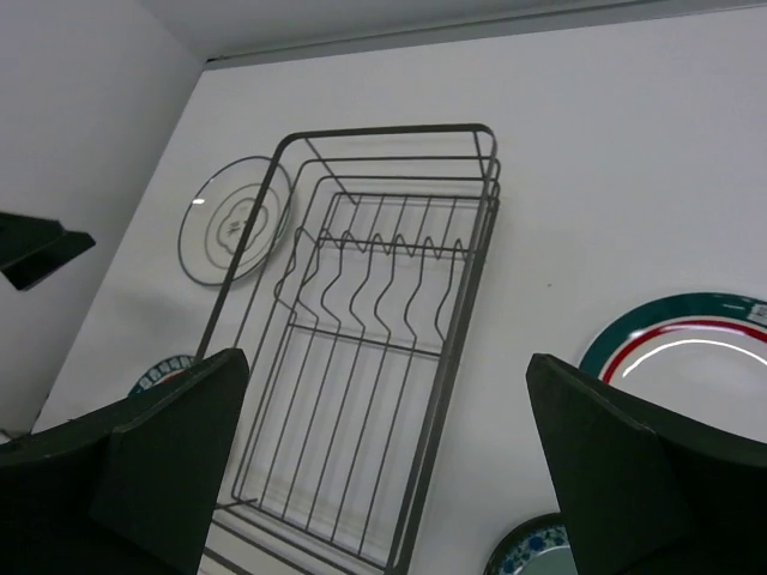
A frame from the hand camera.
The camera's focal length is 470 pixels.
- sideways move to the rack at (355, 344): left 3.5 cm
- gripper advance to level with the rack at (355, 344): 21.3 cm
